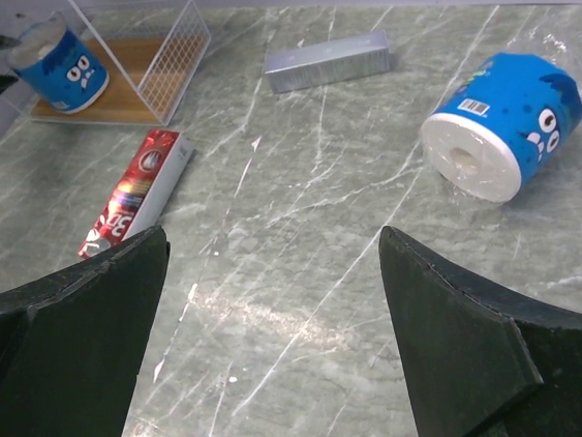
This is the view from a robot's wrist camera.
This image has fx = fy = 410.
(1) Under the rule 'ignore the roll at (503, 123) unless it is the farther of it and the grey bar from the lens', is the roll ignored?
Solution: Yes
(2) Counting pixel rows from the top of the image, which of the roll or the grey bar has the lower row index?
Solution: The grey bar
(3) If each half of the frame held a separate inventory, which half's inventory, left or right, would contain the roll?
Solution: Right
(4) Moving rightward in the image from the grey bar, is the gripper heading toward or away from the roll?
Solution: Toward
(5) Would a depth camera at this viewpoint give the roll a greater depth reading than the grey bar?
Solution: No
